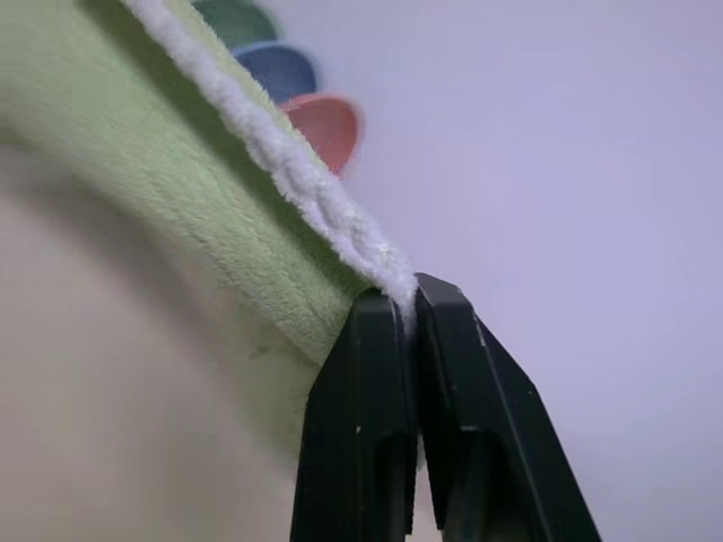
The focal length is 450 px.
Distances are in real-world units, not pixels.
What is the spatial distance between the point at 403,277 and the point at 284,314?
0.99 inches

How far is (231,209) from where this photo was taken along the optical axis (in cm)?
8.9

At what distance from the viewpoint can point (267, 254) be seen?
0.089 m

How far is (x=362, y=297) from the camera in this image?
0.255 ft

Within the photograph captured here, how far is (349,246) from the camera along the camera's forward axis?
8.7cm

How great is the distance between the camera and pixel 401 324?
75mm

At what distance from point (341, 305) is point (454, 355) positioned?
0.088ft

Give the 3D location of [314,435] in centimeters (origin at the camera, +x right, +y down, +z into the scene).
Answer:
(-0.6, 2.3, 6.3)

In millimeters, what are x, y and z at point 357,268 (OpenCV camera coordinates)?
(0, 0, 86)

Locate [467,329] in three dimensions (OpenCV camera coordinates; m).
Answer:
(0.018, 0.009, 0.072)

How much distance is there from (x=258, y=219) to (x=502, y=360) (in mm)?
52

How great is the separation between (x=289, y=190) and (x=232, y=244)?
0.016 m

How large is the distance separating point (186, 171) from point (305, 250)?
0.029 m

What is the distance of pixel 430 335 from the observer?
71mm

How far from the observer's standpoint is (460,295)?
8.0cm

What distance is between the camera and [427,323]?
0.241ft

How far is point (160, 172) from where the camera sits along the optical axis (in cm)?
9.0
